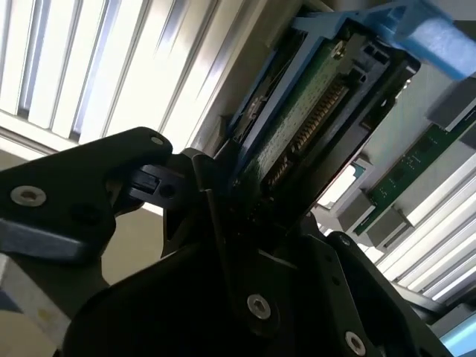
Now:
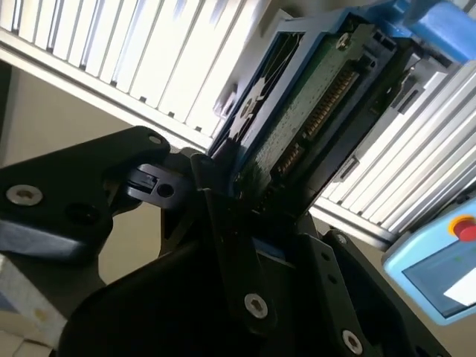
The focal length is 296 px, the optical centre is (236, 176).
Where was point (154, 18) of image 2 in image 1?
[70, 11]
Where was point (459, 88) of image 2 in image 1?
out of view
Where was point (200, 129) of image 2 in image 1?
hidden
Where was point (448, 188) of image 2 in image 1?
out of view
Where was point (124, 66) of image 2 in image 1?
[33, 89]
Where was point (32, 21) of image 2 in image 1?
out of view
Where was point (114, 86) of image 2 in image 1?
[24, 120]
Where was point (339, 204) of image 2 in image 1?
hidden
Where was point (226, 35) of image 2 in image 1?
[195, 38]
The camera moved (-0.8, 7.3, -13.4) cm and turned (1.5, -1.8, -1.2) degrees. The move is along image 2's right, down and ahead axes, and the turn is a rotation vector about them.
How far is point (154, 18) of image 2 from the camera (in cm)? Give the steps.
In image 1: (70, 11)
Lens distortion: small
With the camera's turn undone = (70, 11) rotated by (-1.5, 1.8, 1.2) degrees = (88, 20)
Shift in x = 88 - 154 = -66 px
Pixels from centre = 88 - 236 = -148 px
Depth = (focal length × move right - pixels from centre × move ahead) / shift = (296 × (-0.8) - (-148) × (-13.4)) / (-66) = (-236.8 - 1983.2) / (-66) = -2220 / (-66) = 33.6 cm
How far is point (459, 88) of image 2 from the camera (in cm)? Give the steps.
In image 1: out of view, so can't triangulate
Depth by eye ≈ 35.0 cm
